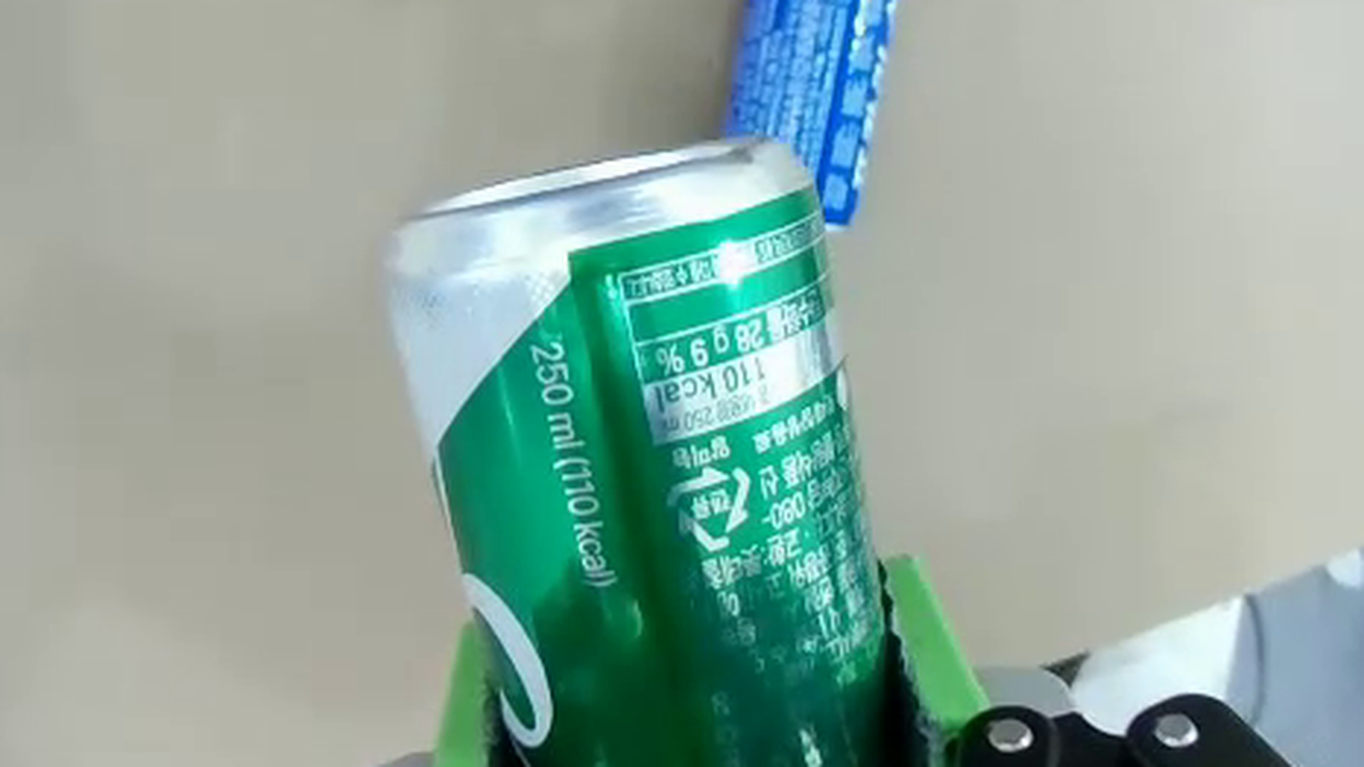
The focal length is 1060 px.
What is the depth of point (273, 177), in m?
0.353
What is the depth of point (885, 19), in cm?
34.5
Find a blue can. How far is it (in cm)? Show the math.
Position in the image: (826, 27)
Endpoints: (742, 18), (889, 43)
Size in the image = sqrt((889 - 742)^2 + (43 - 18)^2) = 149 px
Physical size ≈ 5.2 cm
Distance from the camera = focal length * physical size / size in the image = 1060 * 5.2 / 149 = 37.0 cm
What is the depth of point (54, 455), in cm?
35.8
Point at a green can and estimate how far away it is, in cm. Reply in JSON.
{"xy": [686, 592], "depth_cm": 11.0}
